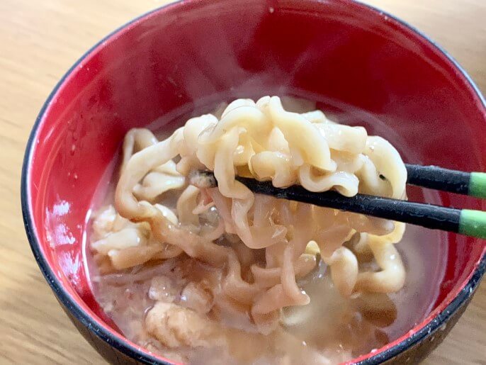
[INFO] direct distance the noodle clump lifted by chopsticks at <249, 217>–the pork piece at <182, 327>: 3.1 cm
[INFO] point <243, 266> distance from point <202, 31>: 6.9 cm
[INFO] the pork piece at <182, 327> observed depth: 20.0 cm
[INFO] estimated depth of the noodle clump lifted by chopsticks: 19.3 cm
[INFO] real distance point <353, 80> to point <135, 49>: 6.4 cm
